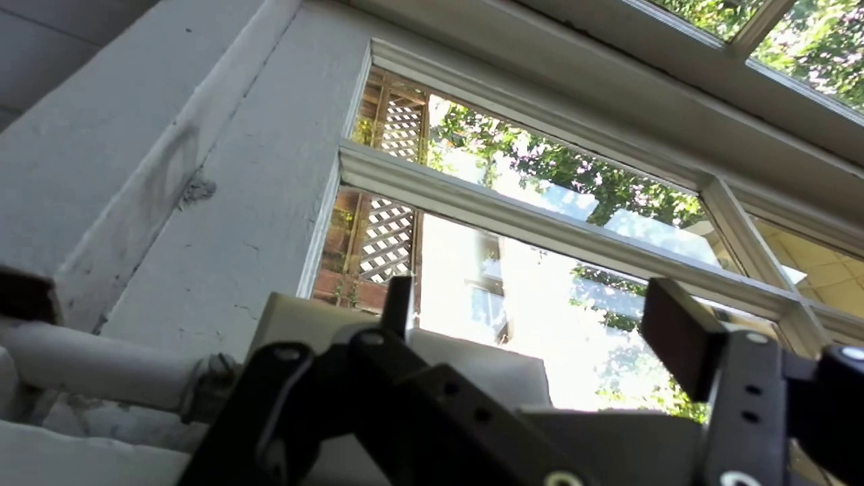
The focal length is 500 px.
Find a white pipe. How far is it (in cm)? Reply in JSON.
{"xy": [73, 362], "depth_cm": 14.8}
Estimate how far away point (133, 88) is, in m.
0.216
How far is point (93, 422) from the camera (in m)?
0.150
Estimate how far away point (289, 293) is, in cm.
23.5
